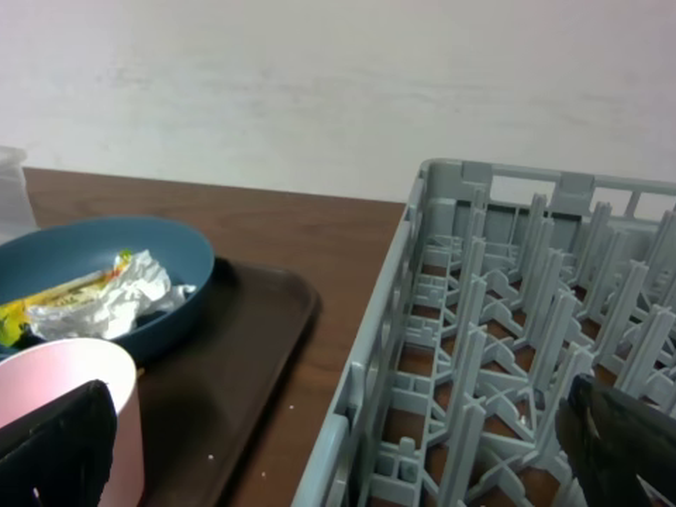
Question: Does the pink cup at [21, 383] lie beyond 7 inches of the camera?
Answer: Yes

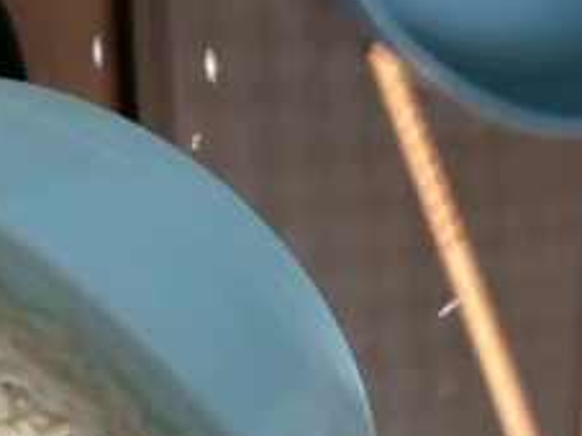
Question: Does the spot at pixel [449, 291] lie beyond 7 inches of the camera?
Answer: Yes

